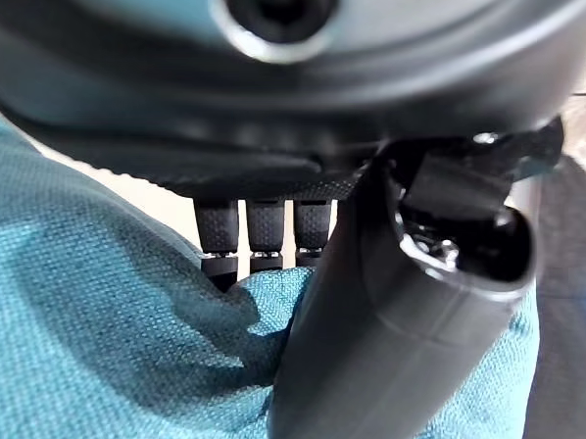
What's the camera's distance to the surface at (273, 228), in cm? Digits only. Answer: 13.5
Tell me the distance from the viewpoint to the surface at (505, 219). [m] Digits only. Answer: 0.073
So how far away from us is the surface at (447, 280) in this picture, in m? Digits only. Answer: 0.061
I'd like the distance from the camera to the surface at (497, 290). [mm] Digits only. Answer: 61
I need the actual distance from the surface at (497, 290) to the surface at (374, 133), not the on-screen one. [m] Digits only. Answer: 0.042
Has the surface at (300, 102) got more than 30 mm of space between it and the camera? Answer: Yes.
